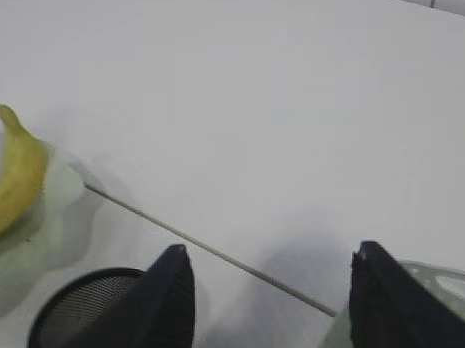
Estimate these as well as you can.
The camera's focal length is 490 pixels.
The banana located at (16,190) — depth?
[A] 4.1 in
[B] 8.4 in
[C] 17.2 in
[D] 35.1 in
[C] 17.2 in
Which direction and how far sideways to align the fingertips with the banana located at (16,190)?
[A] right by 8.6 in
[B] left by 8.6 in
[B] left by 8.6 in
